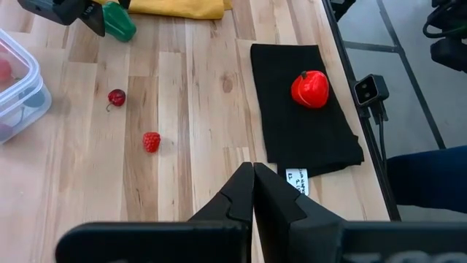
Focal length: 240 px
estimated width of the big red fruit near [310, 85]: 5.9 centimeters
